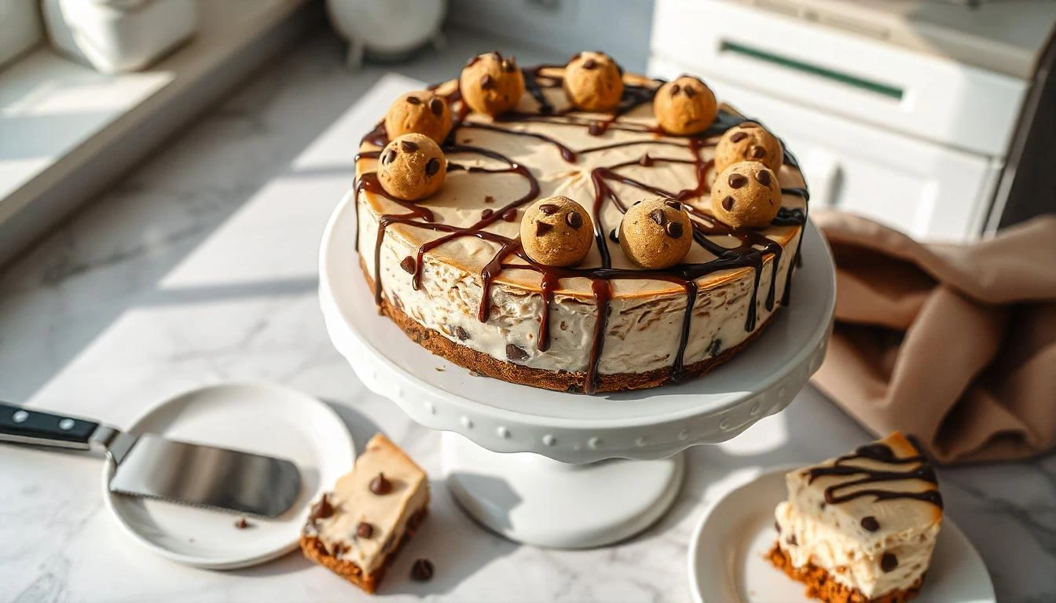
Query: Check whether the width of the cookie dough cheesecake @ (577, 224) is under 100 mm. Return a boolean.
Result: False
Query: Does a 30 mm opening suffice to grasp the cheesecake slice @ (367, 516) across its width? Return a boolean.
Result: False
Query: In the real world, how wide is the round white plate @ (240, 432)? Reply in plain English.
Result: Something like 142 mm.
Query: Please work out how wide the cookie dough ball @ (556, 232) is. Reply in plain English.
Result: Approximately 37 mm.
